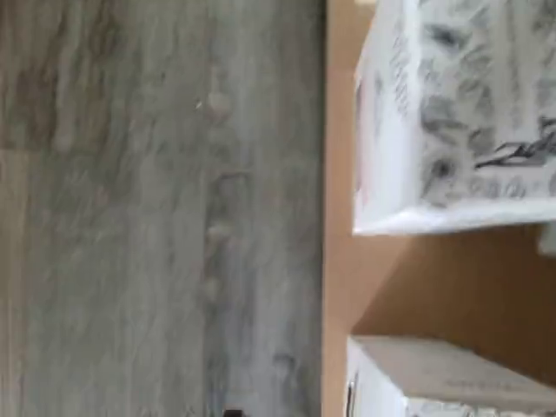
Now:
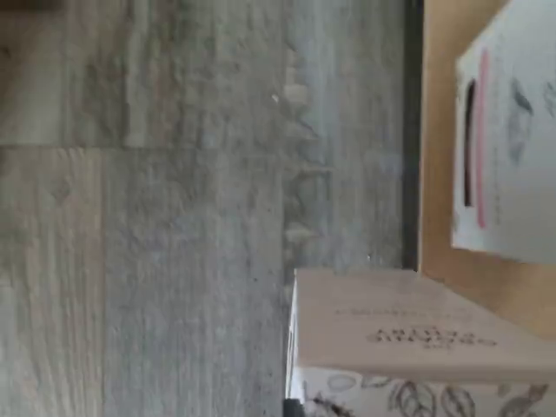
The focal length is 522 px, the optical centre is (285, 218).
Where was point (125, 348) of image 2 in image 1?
[45, 344]
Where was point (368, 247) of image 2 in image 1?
[285, 243]
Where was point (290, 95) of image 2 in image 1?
[214, 102]
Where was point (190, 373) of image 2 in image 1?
[110, 368]
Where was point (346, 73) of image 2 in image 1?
[264, 85]
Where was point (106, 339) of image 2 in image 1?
[26, 335]
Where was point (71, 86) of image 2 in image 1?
[4, 92]
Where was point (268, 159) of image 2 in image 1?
[191, 161]
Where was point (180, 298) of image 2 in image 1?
[102, 293]
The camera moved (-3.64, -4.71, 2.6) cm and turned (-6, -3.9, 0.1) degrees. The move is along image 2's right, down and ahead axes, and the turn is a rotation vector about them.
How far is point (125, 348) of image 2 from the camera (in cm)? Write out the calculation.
Same point in image 1: (45, 344)
Lens distortion: small
With the camera's turn undone = (45, 344) rotated by (6, 3.9, -0.1) degrees = (91, 285)
Shift in y = 285 - 348 = -63 px
Pixels from centre = 285 - 218 = 67 px
Depth = (focal length · move down - pixels from centre · move ahead) / shift = (522 · (-4.71) - 67 · 2.6) / (-63) = (-2458.62 - 174.2) / (-63) = -2632.82 / (-63) = 41.8 cm
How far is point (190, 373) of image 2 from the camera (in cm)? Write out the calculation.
Same point in image 1: (110, 368)
Lens distortion: small
With the camera's turn undone = (110, 368) rotated by (6, 3.9, -0.1) degrees = (153, 308)
Shift in y = 308 - 373 = -65 px
Pixels from centre = 308 - 218 = 90 px
Depth = (focal length · move down - pixels from centre · move ahead) / shift = (522 · (-4.71) - 90 · 2.6) / (-65) = (-2458.62 - 234) / (-65) = -2692.62 / (-65) = 41.4 cm
